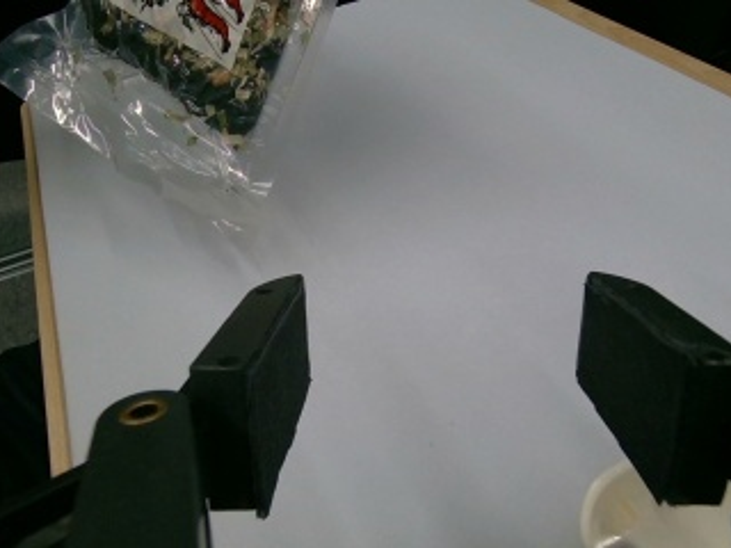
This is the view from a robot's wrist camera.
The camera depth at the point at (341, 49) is 0.47 m.
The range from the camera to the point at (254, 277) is 0.29 m.
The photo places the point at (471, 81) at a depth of 0.42 m.
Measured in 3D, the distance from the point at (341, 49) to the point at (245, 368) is 0.46 m.
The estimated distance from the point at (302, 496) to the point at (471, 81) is 0.36 m.
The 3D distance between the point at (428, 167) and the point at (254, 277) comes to 0.14 m.
